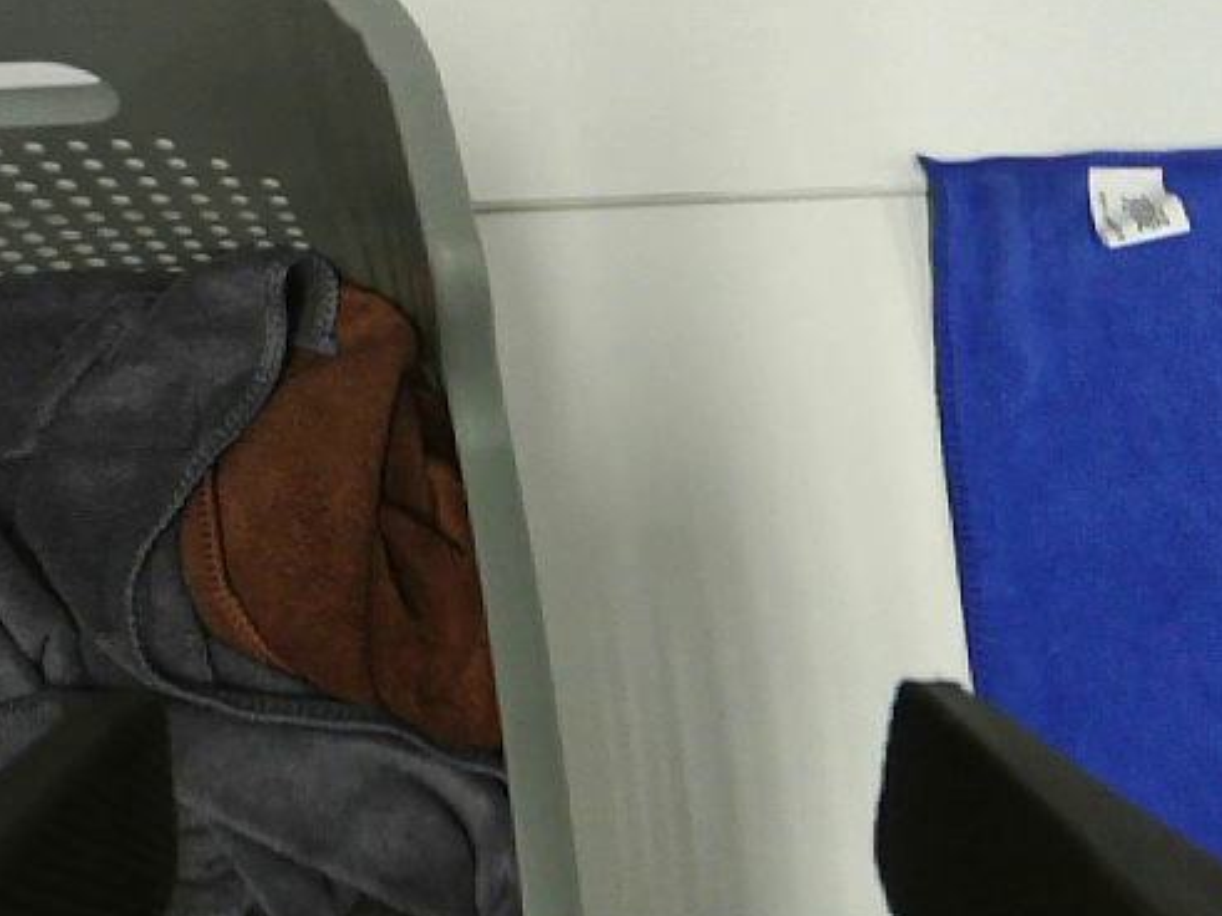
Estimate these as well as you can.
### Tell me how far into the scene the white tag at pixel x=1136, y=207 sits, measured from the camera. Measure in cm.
42.6 centimeters

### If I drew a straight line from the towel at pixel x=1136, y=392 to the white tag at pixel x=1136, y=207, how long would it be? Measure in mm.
65 millimeters

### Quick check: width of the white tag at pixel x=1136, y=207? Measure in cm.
2.7 centimeters

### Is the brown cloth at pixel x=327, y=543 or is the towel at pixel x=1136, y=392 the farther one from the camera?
the towel

